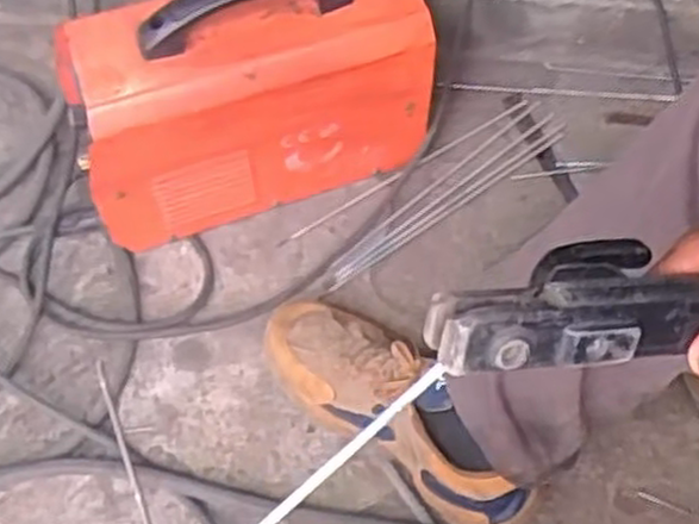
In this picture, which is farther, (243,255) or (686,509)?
(243,255)

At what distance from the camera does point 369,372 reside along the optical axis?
2.438ft

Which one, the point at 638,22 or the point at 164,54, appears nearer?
the point at 164,54

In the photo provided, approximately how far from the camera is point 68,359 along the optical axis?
85.0 cm

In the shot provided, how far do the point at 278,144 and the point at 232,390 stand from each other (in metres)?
0.233

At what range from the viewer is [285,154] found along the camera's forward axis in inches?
32.83

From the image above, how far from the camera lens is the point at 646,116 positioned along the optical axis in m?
0.943

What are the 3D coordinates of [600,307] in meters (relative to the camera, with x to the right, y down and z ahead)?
(0.091, 0.017, 0.316)

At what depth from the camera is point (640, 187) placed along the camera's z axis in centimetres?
54.3

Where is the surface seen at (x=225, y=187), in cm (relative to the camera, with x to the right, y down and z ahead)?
(-11.8, -7.1, 84.2)

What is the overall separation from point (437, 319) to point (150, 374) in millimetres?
575

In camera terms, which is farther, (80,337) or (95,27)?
(80,337)

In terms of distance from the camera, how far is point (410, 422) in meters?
0.705

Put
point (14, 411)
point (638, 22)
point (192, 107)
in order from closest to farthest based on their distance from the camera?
1. point (192, 107)
2. point (14, 411)
3. point (638, 22)

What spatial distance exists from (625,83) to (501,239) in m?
0.240

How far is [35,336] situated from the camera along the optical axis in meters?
0.856

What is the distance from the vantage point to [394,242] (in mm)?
892

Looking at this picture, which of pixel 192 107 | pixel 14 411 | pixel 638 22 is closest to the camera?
pixel 192 107

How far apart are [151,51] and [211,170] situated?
12.4cm

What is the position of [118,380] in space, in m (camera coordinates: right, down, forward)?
(-0.219, 0.112, 0.837)

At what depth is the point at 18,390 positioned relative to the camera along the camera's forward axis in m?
0.805

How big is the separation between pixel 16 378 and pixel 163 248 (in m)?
0.186

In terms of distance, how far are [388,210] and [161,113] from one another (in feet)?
0.902
